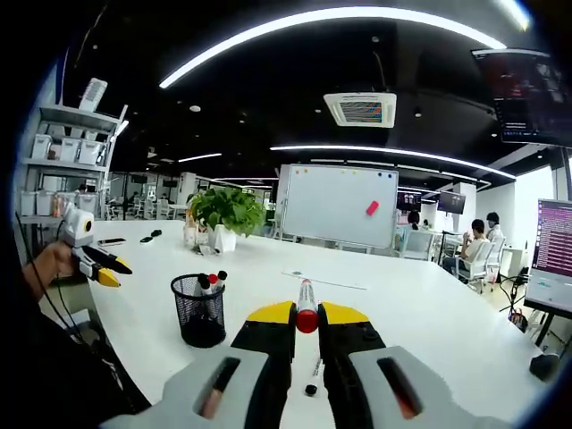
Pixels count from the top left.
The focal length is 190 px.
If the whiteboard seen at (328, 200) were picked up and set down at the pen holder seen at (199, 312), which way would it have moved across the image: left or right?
left

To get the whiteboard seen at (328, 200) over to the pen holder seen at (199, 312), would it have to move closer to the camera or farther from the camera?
closer

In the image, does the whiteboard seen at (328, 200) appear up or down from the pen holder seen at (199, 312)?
up

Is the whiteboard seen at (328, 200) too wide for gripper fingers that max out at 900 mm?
nope

